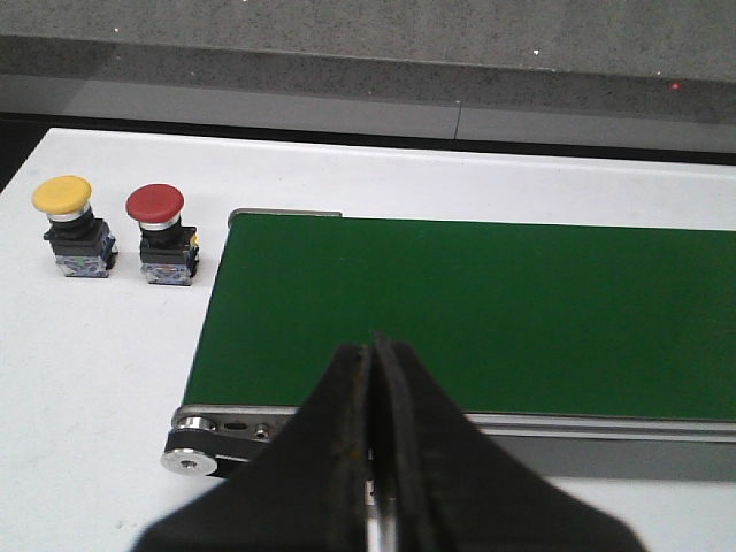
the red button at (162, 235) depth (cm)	41
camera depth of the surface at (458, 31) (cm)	56
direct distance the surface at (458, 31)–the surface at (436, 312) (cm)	33
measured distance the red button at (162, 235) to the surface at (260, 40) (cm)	22
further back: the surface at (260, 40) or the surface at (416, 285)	surface at (260, 40)
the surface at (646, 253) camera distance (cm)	39
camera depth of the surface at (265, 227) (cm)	39
